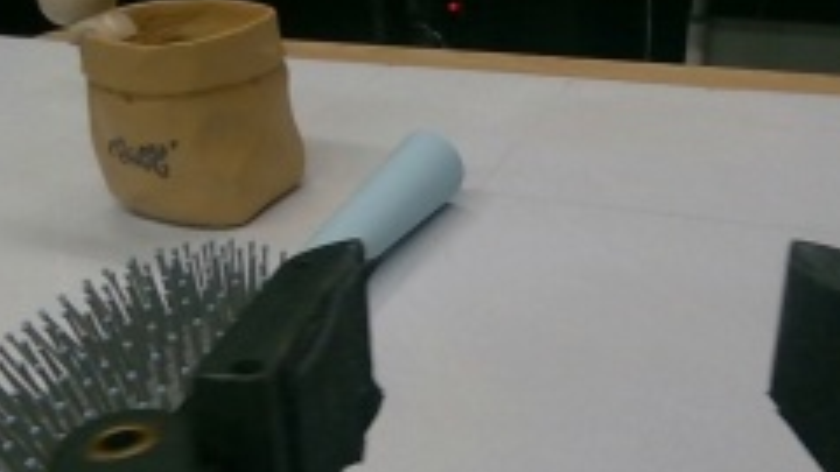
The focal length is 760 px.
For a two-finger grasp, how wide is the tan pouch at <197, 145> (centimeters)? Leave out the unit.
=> 7.5
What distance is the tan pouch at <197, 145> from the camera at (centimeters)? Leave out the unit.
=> 28.8
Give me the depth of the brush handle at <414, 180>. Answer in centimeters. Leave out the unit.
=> 28.8
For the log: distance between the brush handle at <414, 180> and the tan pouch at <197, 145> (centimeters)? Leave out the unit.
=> 8.3
